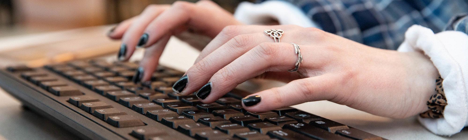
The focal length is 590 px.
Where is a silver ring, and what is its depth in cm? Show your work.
Location: (298, 57)
Endpoints: (296, 71), (297, 44)
Size in the image = √((297 - 296)² + (71 - 44)²) = 27 px
True size ≈ 1.9 cm
Depth = focal length · true size / size in the image = 590 · 1.9 / 27 = 41.5 cm
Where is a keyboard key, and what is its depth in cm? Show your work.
Location: (329, 125)
Endpoints: (309, 122), (348, 128)
Size in the image = √((348 - 309)² + (128 - 122)²) = 39 px
True size ≈ 2.6 cm
Depth = focal length · true size / size in the image = 590 · 2.6 / 39 = 39.3 cm
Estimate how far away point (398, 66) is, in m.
0.467
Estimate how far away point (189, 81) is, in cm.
45.1
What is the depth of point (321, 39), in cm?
46.7
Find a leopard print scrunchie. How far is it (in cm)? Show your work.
Location: (436, 102)
Endpoints: (431, 117), (442, 78)
Size in the image = √((442 - 431)² + (117 - 78)²) = 41 px
True size ≈ 3.1 cm
Depth = focal length · true size / size in the image = 590 · 3.1 / 41 = 44.6 cm
